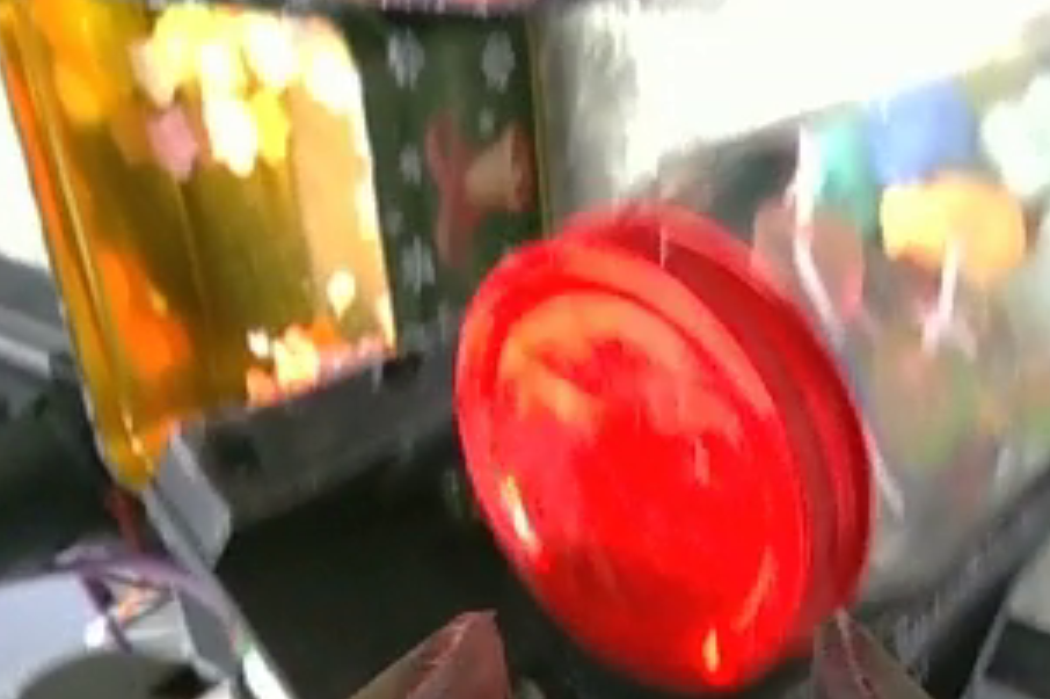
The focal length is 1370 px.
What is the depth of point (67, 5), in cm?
41.2
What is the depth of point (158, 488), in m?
0.232
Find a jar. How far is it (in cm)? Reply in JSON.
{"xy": [756, 394], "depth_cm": 16.0}
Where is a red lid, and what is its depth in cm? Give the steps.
Pixel: (662, 439)
Edges: (541, 241), (788, 652)
Size in pixels = sqrt((788 - 541)**2 + (652 - 241)**2) = 480 px
Real size ~ 6.1 cm
Distance from the camera = focal length * real size / size in pixels = 1370 * 6.1 / 480 = 17.4 cm
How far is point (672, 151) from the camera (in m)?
0.322
